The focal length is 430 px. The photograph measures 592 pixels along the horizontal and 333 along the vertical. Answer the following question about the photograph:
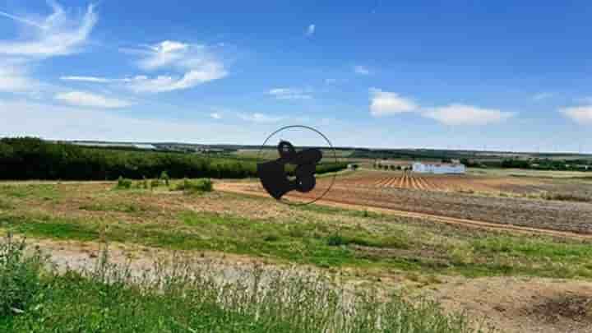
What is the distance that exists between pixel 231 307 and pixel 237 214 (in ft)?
55.9

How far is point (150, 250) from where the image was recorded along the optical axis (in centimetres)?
1146

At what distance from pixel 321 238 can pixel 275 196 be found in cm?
879

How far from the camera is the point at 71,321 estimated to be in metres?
3.64

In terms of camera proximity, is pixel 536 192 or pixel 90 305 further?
pixel 536 192

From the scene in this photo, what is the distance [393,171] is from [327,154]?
73.0 m

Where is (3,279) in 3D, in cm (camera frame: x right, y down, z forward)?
(-279, 108, 406)

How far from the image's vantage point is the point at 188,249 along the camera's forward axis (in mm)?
11977

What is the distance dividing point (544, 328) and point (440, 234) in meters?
11.6

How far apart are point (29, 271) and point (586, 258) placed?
1626cm

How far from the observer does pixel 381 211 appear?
2705 centimetres

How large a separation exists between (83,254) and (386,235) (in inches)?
428

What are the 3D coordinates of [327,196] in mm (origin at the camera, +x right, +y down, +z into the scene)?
(2590, 2489, 34844)

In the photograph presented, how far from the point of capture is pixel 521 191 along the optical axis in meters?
52.2

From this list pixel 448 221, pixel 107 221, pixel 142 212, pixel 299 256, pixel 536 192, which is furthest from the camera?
pixel 536 192

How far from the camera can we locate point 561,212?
3181cm

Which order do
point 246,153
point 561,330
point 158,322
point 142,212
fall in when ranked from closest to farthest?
point 158,322 < point 561,330 < point 246,153 < point 142,212

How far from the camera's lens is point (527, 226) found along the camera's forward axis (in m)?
24.4

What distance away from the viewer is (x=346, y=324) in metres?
4.56

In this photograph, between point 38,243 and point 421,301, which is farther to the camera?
point 38,243

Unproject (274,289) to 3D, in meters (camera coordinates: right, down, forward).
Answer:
(-0.28, 1.57, 5.43)

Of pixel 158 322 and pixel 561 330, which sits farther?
pixel 561 330

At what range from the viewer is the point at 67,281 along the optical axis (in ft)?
18.1
